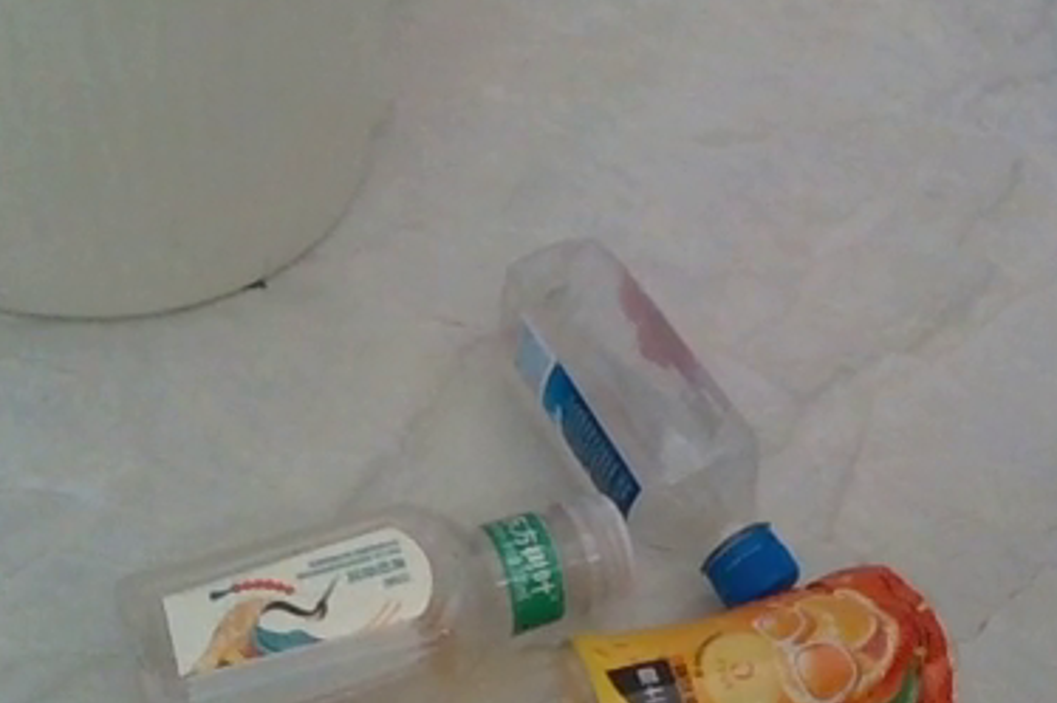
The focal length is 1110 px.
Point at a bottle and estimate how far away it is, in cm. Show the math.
Position in the image: (620, 388)
Edges: (589, 473), (710, 380)
Size in pixels = √((710 - 589)² + (473 - 380)²) = 153 px
Real size ≈ 5.9 cm
Distance = focal length · real size / size in pixels = 1110 · 5.9 / 153 = 42.8 cm
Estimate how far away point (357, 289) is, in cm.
47.9
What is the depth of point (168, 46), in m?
0.327
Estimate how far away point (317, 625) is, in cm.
33.1
